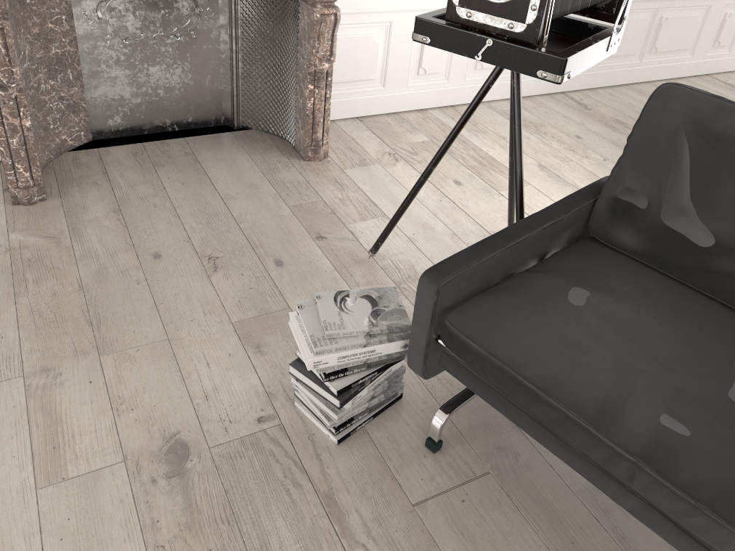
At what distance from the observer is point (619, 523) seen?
69.8 inches

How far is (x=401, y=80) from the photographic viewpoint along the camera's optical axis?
3795mm

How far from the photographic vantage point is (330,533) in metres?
1.67

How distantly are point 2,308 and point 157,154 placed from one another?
1240mm

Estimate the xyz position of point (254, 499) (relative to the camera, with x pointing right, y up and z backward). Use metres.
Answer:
(-0.30, -0.58, -1.73)

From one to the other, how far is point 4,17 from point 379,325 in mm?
1826

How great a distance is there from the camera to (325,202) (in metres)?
2.96

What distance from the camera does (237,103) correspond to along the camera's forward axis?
3.43 meters

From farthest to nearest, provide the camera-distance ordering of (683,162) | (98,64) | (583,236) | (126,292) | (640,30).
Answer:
(640,30)
(98,64)
(126,292)
(583,236)
(683,162)

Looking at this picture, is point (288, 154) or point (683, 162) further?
point (288, 154)

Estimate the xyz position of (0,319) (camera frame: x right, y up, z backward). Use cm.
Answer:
(-123, -15, -217)

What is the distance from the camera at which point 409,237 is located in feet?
9.17

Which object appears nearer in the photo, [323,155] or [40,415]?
[40,415]

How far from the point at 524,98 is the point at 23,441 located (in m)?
3.63

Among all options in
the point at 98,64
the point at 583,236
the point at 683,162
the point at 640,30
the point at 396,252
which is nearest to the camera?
the point at 683,162

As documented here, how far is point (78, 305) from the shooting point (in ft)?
7.41

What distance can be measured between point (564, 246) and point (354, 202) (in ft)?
4.02

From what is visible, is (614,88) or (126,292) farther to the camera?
(614,88)

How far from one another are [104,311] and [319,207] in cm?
106

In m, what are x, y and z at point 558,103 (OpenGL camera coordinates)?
(1.31, 1.17, -4.30)

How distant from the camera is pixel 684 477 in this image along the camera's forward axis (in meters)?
1.27

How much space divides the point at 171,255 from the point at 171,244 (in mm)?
77

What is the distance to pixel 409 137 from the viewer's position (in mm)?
3634
